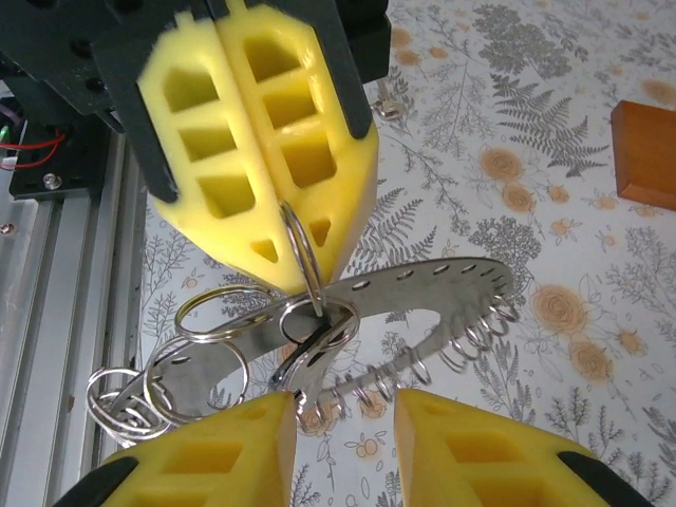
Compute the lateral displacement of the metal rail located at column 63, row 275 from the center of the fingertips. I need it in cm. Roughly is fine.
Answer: Roughly 21 centimeters left.
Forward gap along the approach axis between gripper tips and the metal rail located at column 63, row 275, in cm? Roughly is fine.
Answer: Close to 21 centimeters.
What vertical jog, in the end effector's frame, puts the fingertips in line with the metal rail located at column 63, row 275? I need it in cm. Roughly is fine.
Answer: Move the gripper 7 centimeters down.
